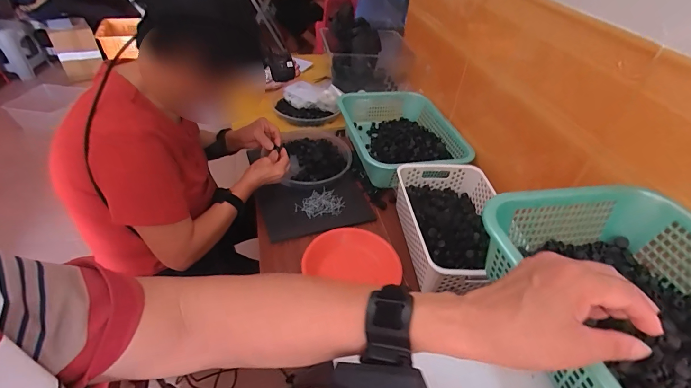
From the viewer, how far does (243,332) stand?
294 millimetres

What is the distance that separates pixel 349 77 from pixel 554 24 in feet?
2.432

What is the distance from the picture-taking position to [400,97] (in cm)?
118.1

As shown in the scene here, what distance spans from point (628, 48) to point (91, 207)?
0.926 m

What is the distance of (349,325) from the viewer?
0.947ft

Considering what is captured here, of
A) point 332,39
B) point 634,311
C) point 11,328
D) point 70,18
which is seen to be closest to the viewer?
point 11,328

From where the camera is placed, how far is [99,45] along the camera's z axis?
6.733 ft

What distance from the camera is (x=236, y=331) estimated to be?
0.294 metres

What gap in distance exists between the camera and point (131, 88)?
62.2cm

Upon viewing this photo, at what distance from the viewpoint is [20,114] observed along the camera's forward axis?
192.4cm

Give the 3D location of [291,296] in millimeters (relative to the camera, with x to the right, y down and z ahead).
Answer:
(-46, 87, 301)

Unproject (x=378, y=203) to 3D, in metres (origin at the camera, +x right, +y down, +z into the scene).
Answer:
(0.084, 0.023, 0.896)

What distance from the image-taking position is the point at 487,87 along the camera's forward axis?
1.025 metres

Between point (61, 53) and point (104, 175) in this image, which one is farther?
point (61, 53)

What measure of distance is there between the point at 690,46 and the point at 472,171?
1.494 feet

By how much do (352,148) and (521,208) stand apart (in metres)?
0.683

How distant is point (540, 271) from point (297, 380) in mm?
979

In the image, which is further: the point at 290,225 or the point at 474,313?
the point at 290,225

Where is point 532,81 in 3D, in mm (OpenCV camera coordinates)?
(454, -274, 868)

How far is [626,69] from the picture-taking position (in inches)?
21.55

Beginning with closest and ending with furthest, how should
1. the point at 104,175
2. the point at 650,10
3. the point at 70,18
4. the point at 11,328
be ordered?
the point at 11,328, the point at 104,175, the point at 650,10, the point at 70,18

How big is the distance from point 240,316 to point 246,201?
1.693ft

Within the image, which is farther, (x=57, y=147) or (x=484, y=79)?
(x=484, y=79)
